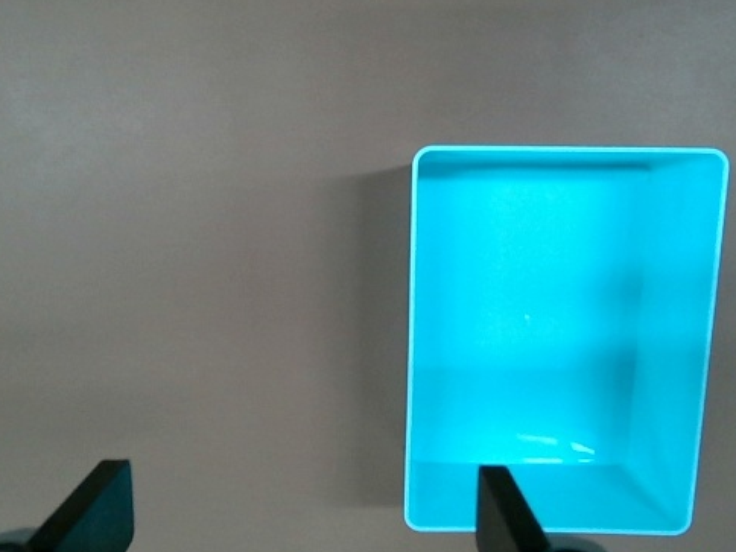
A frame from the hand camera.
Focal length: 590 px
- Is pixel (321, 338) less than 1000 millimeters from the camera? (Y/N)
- Y
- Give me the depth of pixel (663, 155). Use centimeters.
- 48.0 centimeters
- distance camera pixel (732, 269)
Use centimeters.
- 56.5 centimeters
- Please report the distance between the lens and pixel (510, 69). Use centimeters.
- 53.2 centimeters
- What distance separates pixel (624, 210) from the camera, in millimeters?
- 552 millimeters
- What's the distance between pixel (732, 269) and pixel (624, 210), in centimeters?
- 12.1 centimeters
